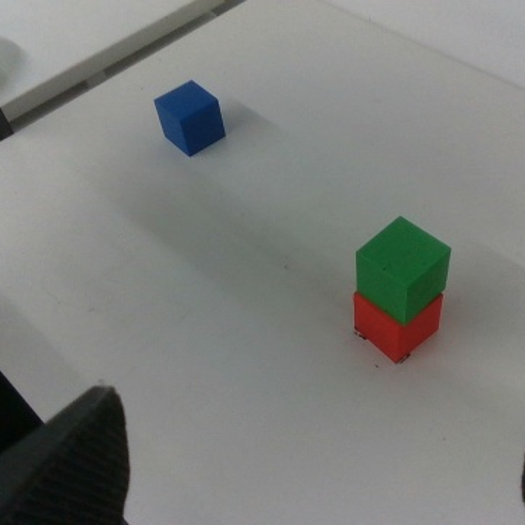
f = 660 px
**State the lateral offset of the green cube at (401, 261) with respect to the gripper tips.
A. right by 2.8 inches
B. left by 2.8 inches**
A

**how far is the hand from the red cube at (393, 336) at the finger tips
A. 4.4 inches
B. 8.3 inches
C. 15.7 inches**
C

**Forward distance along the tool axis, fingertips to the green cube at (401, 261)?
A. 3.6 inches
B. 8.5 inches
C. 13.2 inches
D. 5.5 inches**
C

